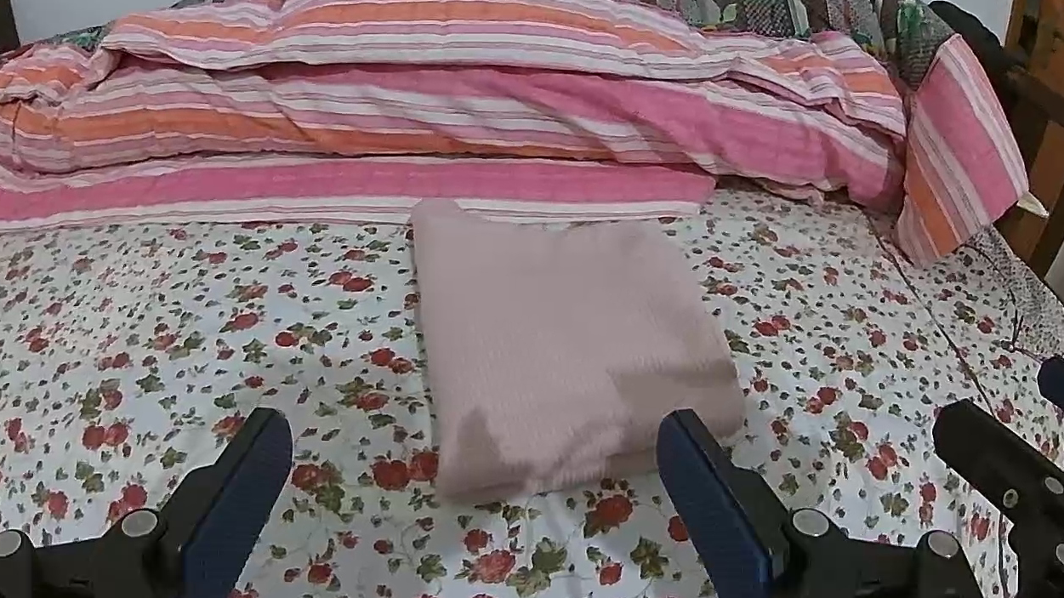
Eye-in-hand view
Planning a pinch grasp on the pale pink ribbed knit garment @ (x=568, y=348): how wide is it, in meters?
0.198 m.
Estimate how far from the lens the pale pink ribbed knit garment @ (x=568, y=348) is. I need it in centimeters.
32.6 cm.
